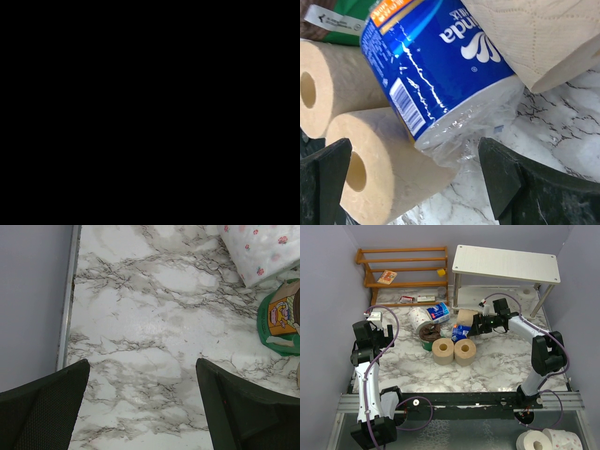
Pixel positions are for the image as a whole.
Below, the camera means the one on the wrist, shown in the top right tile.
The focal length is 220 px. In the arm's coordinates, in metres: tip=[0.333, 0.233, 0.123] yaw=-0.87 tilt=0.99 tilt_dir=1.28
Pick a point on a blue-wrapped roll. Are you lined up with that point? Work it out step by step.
Blue-wrapped roll: pixel (435, 57)
Going straight down, the gripper lands at: (421, 139)
Offset right in the image ≈ 0.009 m
Offset up in the image ≈ 0.055 m
Image right, in the arm's axes = (cos(yaw), sin(yaw)) = (cos(-0.87), sin(-0.87)) = (0.645, -0.764)
Image up, in the arm's axes = (-sin(yaw), cos(yaw)) = (0.764, 0.645)
Move = offset right × image right + offset up × image up = 0.009 × (0.645, -0.764) + 0.055 × (0.764, 0.645) = (0.048, 0.029) m
Goal = tip + move = (0.333, 0.233) + (0.048, 0.029) = (0.381, 0.262) m
Distance to move = √(0.048² + 0.029²) = 0.056 m
Lined up (within 0.02 m)? 0.056 ≥ 0.02, so no
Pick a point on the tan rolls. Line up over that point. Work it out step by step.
Tan rolls: pixel (340, 79)
Going straight down, the gripper lands at: (421, 139)
Offset right in the image ≈ -0.105 m
Offset up in the image ≈ 0.044 m
Image right, in the arm's axes = (cos(yaw), sin(yaw)) = (cos(-0.87), sin(-0.87)) = (0.645, -0.764)
Image up, in the arm's axes = (-sin(yaw), cos(yaw)) = (0.764, 0.645)
Move = offset right × image right + offset up × image up = -0.105 × (0.645, -0.764) + 0.044 × (0.764, 0.645) = (-0.034, 0.109) m
Goal = tip + move = (0.333, 0.233) + (-0.034, 0.109) = (0.299, 0.342) m
Distance to move = √((-0.034)² + 0.109²) = 0.114 m
Lined up before moving (within 0.02 m)? 0.114 ≥ 0.02, so no
